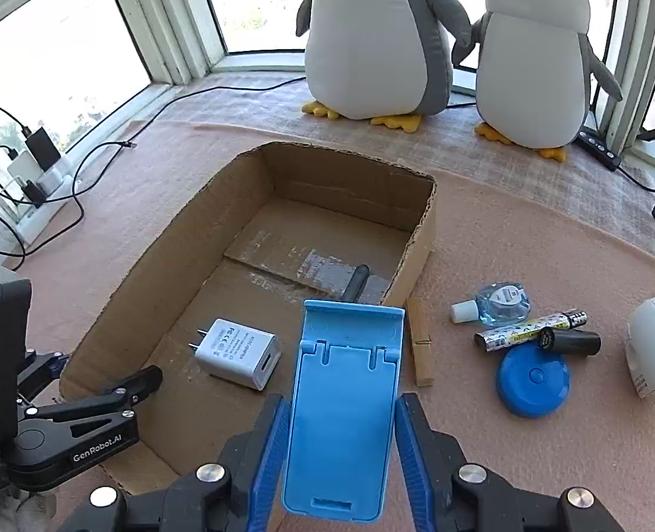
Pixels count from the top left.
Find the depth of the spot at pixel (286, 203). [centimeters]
33.0 centimeters
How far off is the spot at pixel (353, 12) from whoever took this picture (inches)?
12.3 inches
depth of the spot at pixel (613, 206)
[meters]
0.279 meters
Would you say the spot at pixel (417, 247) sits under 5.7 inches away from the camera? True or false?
false
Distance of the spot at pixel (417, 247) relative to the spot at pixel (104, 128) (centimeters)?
61.6 centimeters
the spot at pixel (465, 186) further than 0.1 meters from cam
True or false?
true
